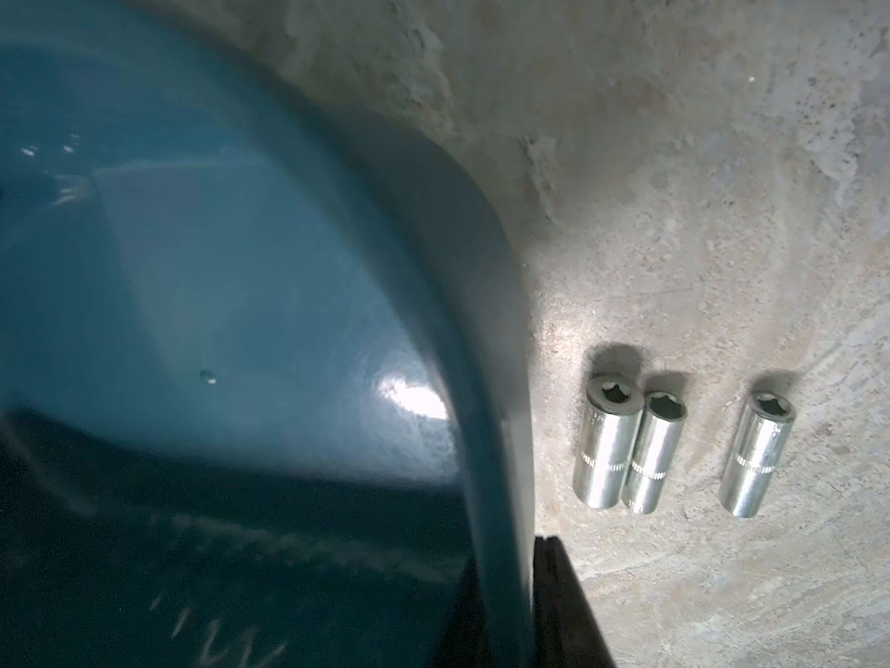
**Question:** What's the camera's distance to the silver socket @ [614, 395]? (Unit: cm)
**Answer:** Approx. 14.7 centimetres.

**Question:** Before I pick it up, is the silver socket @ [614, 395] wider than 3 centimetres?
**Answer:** No.

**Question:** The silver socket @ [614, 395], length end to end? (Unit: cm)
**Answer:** Approx. 5.2 centimetres.

